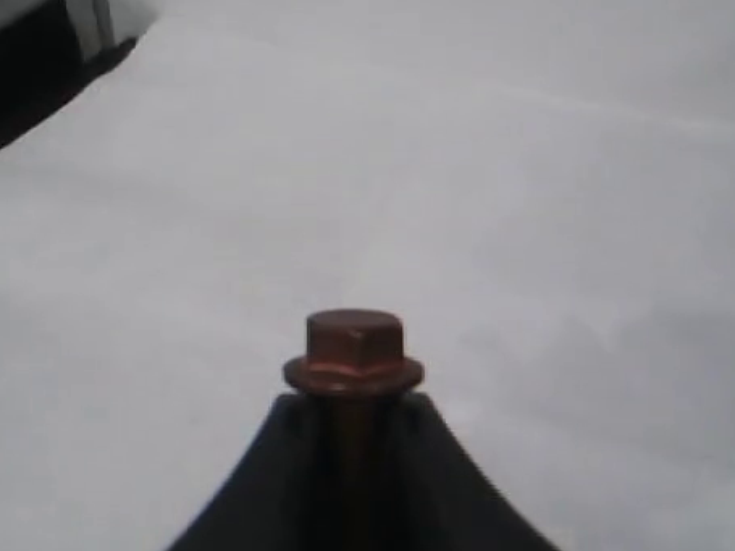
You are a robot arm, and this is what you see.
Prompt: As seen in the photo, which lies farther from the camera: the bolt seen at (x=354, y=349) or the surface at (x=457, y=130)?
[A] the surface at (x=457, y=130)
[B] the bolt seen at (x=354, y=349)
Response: [A]

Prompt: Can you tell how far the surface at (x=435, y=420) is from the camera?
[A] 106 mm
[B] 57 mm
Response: [A]

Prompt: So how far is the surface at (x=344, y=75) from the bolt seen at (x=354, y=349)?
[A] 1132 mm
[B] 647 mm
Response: [B]

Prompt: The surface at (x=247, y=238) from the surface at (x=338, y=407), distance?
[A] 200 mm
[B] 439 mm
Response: [B]

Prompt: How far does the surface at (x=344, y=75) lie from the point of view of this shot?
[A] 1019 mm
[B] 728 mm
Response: [B]

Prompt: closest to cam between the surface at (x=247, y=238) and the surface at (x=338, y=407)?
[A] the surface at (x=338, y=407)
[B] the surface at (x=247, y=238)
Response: [A]

